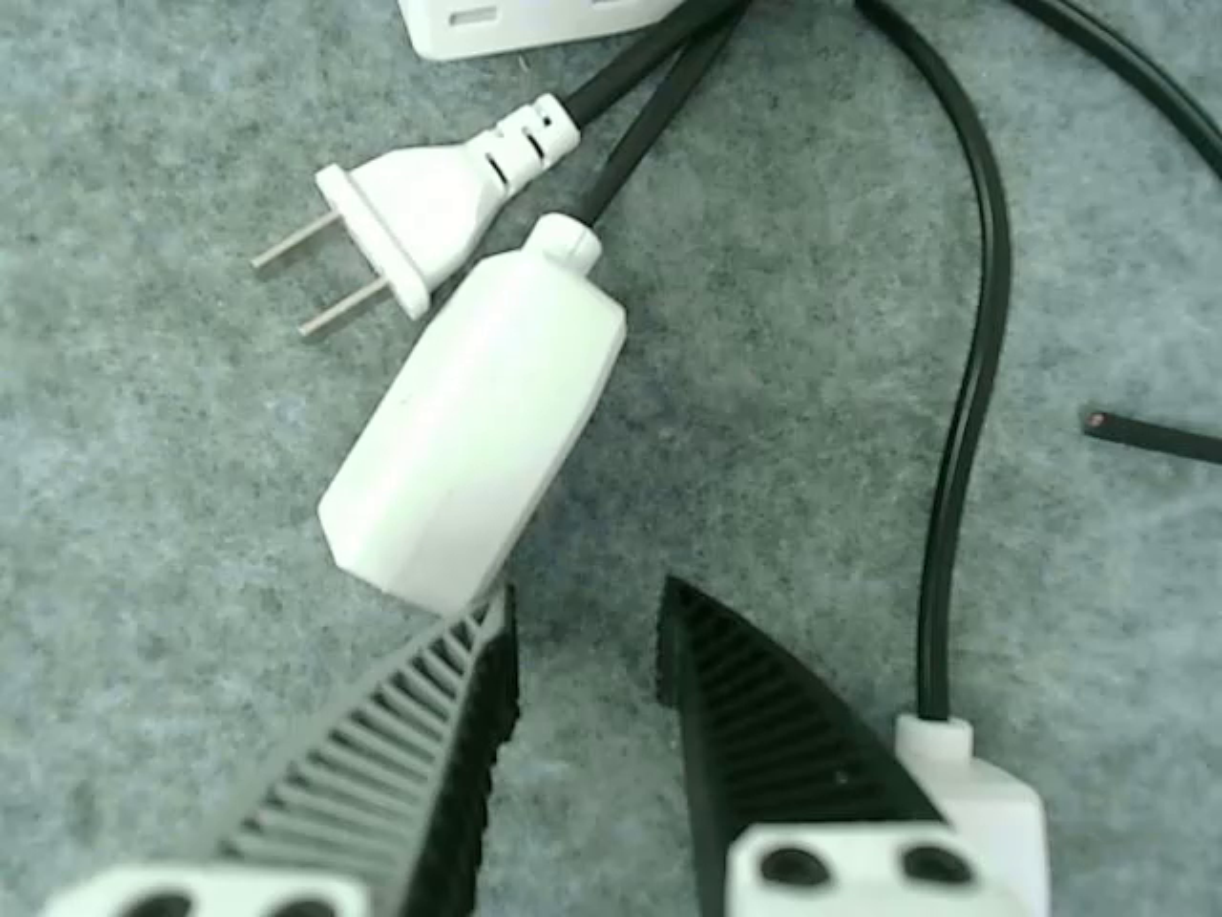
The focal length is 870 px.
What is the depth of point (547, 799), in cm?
15.7
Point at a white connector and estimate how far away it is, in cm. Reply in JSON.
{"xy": [426, 507], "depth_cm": 11.1}
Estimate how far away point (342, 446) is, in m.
0.140
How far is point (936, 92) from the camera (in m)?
0.142
